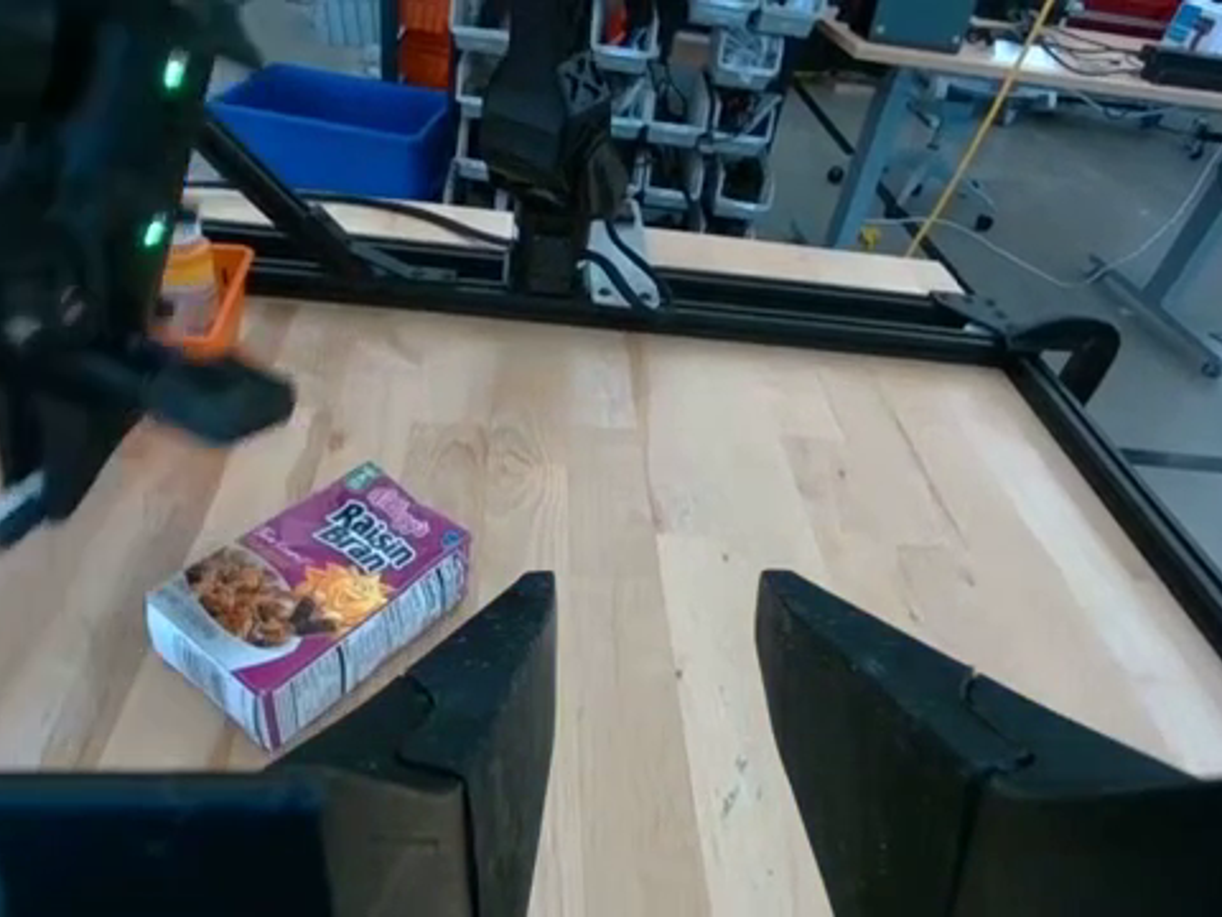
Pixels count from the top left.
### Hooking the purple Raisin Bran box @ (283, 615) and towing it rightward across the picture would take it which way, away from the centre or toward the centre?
toward the centre

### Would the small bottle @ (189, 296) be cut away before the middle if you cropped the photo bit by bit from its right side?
no

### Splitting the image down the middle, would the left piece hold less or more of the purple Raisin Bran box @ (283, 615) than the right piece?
more

